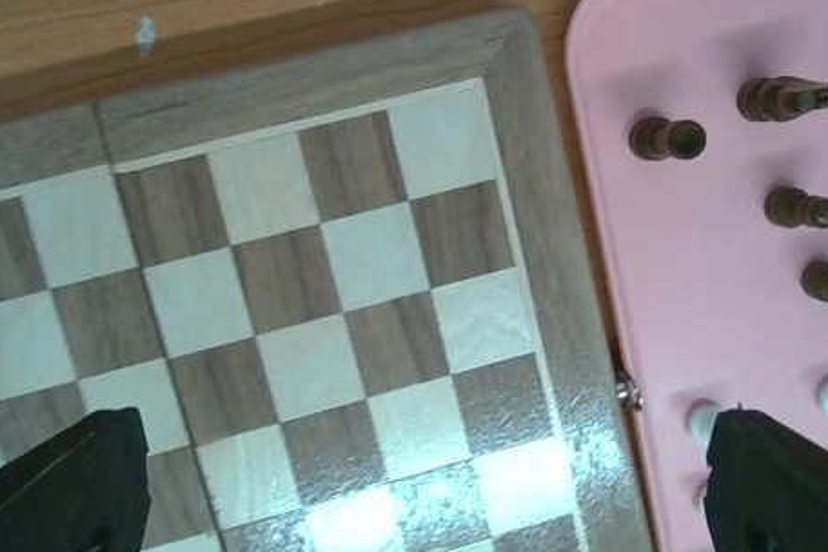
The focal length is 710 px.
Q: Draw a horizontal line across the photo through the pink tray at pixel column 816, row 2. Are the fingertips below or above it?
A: below
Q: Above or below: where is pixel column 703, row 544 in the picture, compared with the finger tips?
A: below
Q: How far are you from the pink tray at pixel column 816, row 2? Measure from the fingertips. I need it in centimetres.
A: roughly 25.1 centimetres
